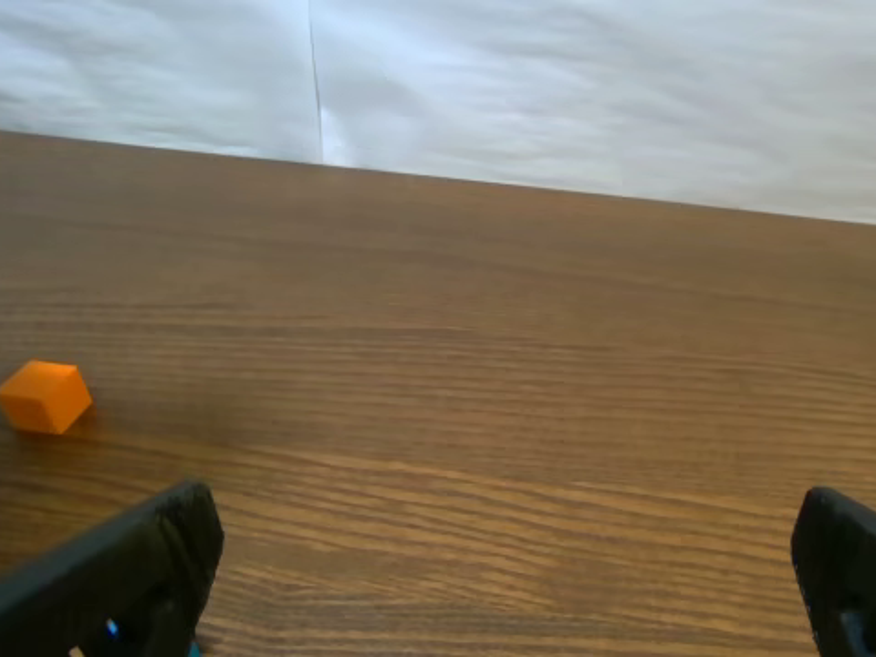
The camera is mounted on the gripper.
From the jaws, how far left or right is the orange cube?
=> 23.7 centimeters left
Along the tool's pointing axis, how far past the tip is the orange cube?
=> 17.2 centimeters
